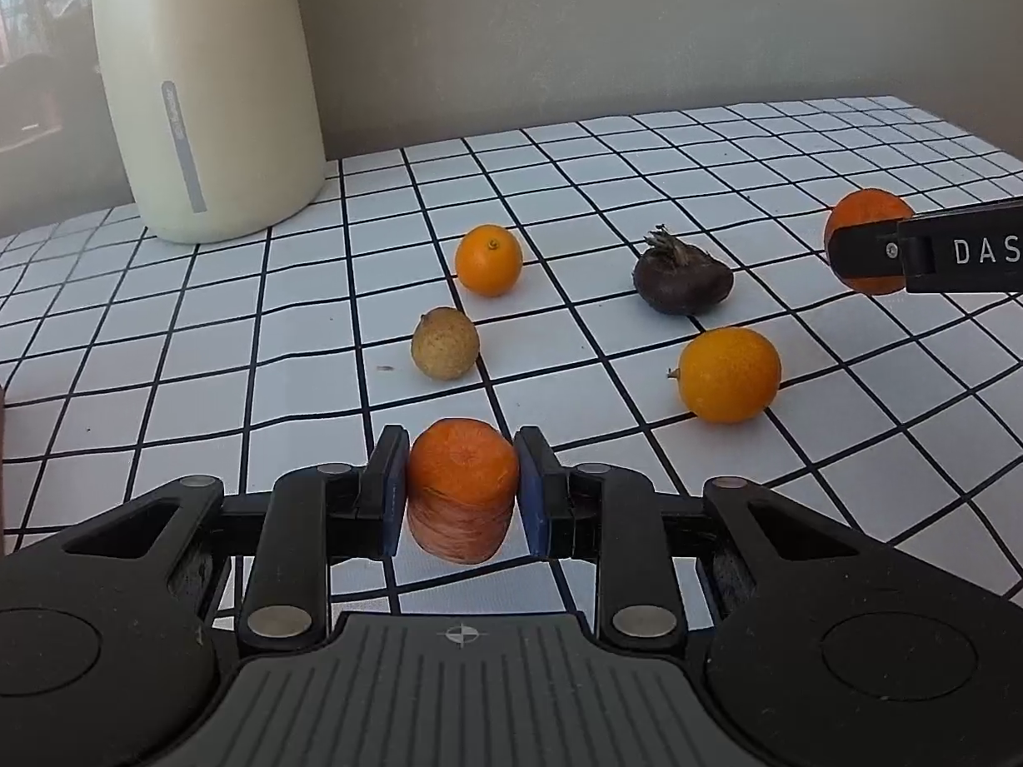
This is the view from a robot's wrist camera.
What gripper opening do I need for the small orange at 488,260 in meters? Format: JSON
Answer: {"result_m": 0.030}
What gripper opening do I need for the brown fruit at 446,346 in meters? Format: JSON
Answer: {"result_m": 0.026}
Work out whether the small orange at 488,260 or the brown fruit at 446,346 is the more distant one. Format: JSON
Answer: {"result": "small orange"}
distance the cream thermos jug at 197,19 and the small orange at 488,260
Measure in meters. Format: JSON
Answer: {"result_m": 0.209}
